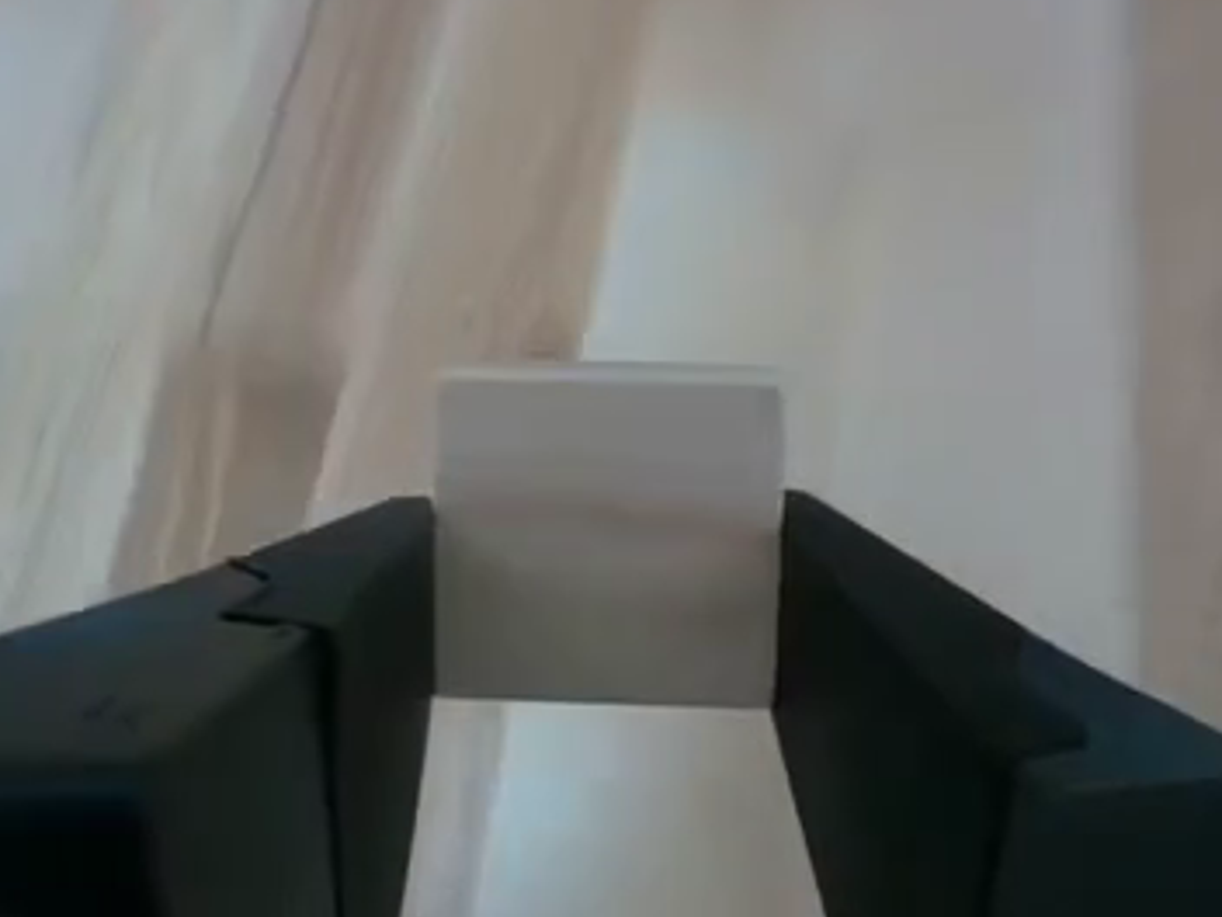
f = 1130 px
Measured across, the pale natural-wood block at (602, 474) comes to 3.0 cm.
